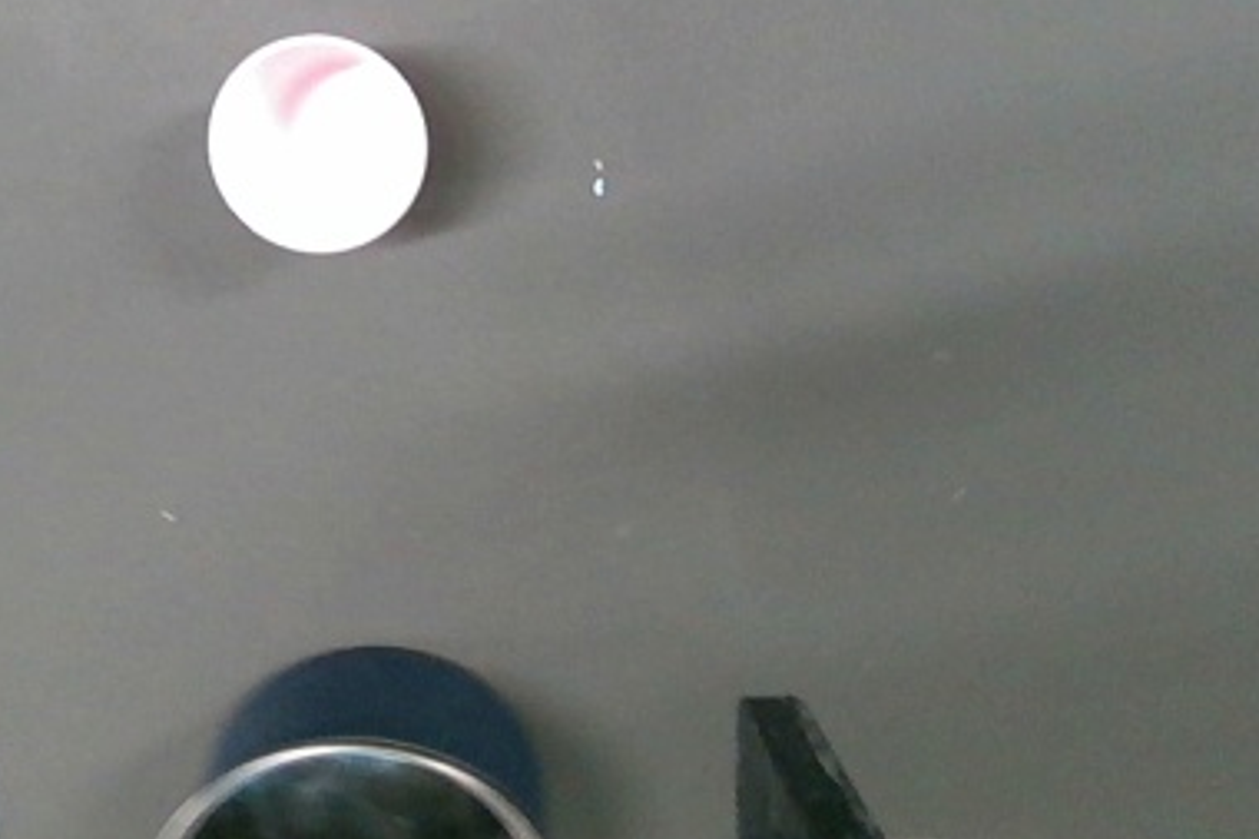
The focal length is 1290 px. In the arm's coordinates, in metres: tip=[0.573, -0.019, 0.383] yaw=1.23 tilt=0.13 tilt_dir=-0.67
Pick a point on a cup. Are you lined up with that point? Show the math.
Cup: pixel (319, 144)
Going straight down, the gripper lands at: (461, 255)
Offset right in the picture: about -0.050 m
Offset up in the picture: about 0.053 m
Picture right, in the arm's axes = (cos(yaw), sin(yaw)) = (cos(1.23), sin(1.23)) = (0.334, 0.942)
Picture up, in the arm's axes = (-sin(yaw), cos(yaw)) = (-0.942, 0.334)
Move = offset right * picture right + offset up * picture up = -0.050 * (0.334, 0.942) + 0.053 * (-0.942, 0.334) = (-0.067, -0.029) m
Goal = tip + move = (0.573, -0.019) + (-0.067, -0.029) = (0.506, -0.048) m
Length of the move = sqrt((-0.067)^2 + (-0.029)^2) = 0.073 m
Lined up (within 0.02 m)? 0.073 >= 0.02, so no
